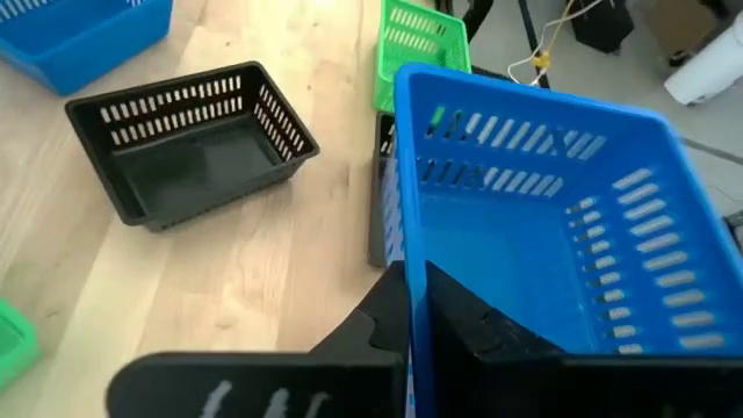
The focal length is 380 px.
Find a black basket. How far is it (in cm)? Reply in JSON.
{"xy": [194, 138], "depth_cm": 34.6}
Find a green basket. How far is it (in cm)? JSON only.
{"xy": [422, 34], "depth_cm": 49.5}
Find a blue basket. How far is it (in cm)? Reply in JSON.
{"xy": [58, 53], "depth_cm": 28.2}
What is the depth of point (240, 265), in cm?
30.7
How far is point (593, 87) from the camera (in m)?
2.369
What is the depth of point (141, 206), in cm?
30.3
